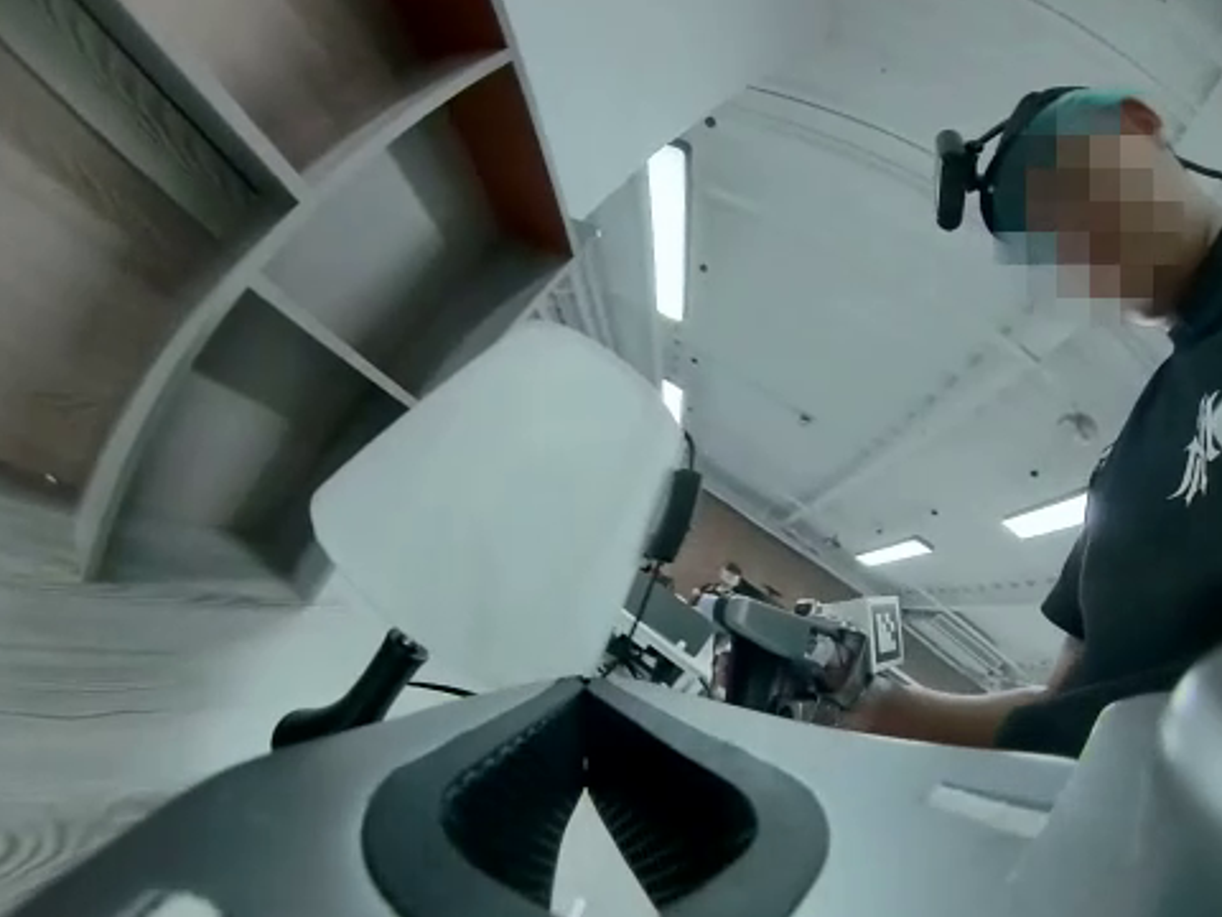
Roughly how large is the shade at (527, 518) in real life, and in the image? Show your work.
Physical size ≈ 16.1 cm
Edge pixels: (422, 401), (619, 621)
Size in the image = √((619 − 422)² + (621 − 401)²) = 295 px
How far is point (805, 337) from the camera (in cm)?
221.3
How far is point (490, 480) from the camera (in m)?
0.173
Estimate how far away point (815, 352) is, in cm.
225.6
